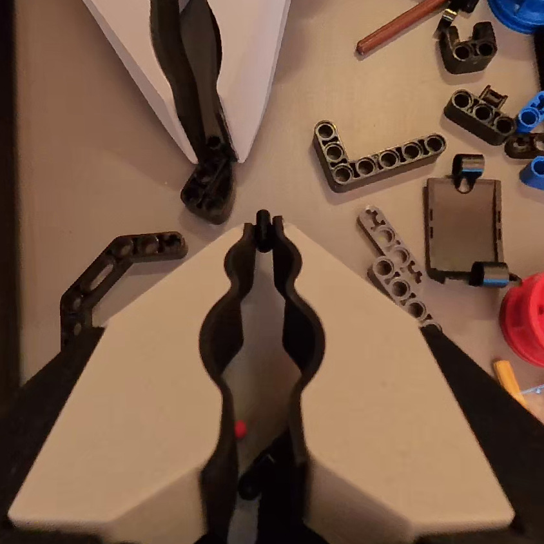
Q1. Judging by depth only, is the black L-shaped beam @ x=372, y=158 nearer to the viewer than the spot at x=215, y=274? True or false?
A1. False

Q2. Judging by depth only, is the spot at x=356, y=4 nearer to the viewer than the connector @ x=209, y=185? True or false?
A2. False

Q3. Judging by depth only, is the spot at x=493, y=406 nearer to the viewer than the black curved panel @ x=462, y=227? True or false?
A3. True

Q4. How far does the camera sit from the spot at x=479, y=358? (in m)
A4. 0.165 meters

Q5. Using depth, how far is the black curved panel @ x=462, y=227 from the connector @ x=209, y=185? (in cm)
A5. 8.3 centimeters

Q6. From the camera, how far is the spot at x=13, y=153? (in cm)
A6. 17.1 centimeters

